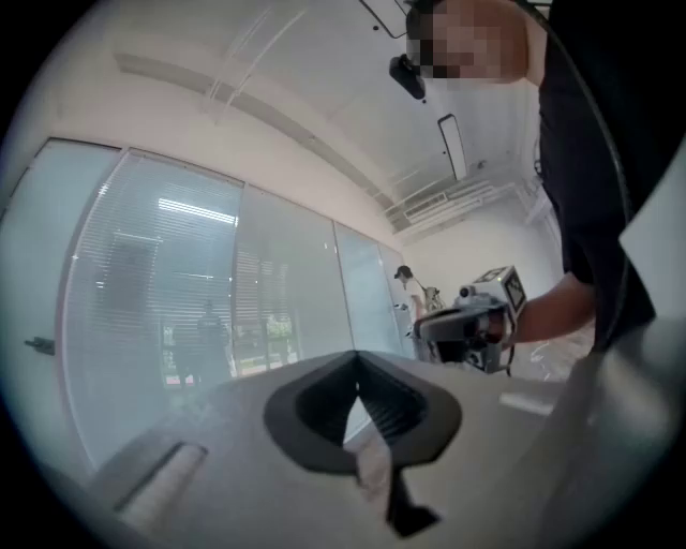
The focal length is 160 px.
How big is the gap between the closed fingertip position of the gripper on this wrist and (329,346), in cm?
132.4

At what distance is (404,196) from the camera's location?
2.92 metres

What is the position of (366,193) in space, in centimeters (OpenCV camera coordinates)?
(34.8, -145.3, 280.5)

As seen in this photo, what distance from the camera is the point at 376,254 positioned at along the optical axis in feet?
7.75

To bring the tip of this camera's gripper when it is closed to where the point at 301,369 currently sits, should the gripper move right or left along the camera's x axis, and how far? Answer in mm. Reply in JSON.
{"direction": "left", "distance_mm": 32}

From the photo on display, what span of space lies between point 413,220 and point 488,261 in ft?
5.24

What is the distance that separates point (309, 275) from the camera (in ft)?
4.51

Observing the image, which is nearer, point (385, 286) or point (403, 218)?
point (385, 286)

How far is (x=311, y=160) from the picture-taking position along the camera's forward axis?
6.171 ft

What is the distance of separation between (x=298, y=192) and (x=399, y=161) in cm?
175.0

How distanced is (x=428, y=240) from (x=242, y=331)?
331.6 centimetres

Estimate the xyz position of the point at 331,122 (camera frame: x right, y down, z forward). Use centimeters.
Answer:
(-19.1, -185.4, 157.9)

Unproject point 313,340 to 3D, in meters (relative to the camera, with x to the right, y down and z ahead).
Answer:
(-0.264, 0.538, 1.203)

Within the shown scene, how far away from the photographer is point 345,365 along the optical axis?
3.34 inches

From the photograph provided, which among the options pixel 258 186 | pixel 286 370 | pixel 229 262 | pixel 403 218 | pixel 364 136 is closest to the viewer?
pixel 286 370

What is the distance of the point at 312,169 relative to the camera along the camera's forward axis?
1.83m

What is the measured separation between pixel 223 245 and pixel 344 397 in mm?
1192

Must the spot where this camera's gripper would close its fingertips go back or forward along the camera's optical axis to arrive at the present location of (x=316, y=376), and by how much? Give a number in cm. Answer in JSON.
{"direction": "back", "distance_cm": 4.0}

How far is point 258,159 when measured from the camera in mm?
1265

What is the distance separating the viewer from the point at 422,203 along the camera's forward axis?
2.84m

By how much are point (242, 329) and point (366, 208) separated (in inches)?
95.28

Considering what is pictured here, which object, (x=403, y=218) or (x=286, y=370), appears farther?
(x=403, y=218)

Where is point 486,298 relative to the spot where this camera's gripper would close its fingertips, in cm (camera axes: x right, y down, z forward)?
(20.2, -1.3, 8.9)

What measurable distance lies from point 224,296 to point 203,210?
1.992 feet

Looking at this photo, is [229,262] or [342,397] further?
[229,262]

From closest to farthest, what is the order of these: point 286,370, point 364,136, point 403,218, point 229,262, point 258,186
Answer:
point 286,370
point 229,262
point 258,186
point 364,136
point 403,218

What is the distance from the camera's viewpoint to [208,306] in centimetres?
75.7
